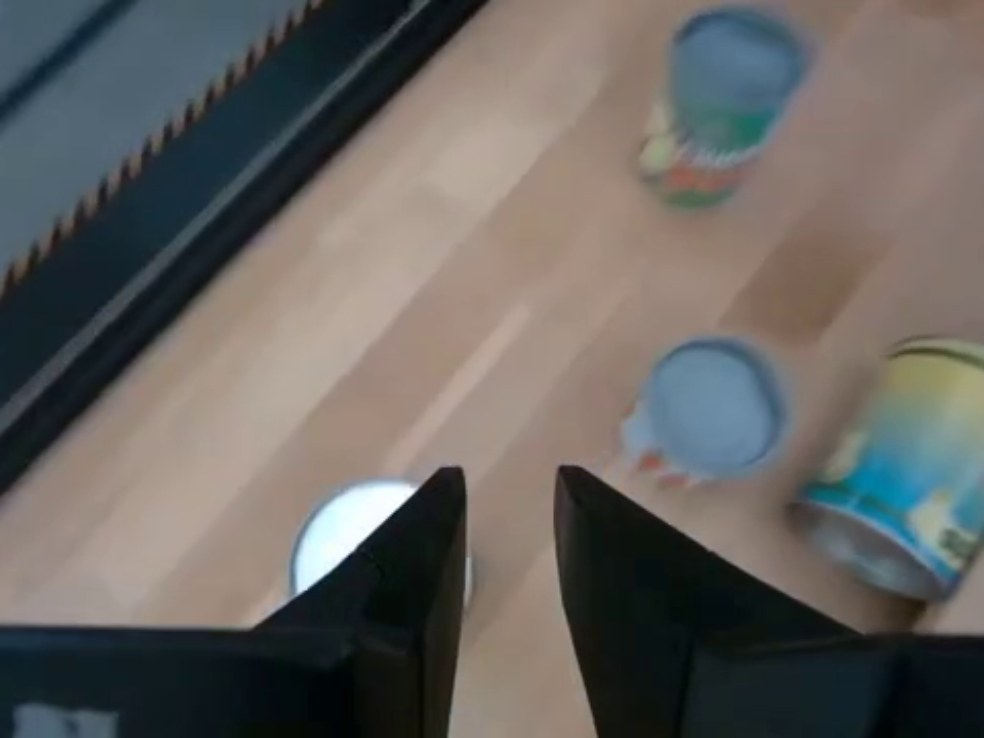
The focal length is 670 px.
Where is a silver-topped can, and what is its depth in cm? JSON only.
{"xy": [741, 58], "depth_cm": 32.0}
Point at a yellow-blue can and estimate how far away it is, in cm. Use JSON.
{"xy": [900, 503], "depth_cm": 26.8}
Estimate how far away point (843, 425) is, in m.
0.345
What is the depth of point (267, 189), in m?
0.398
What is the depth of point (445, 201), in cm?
40.1
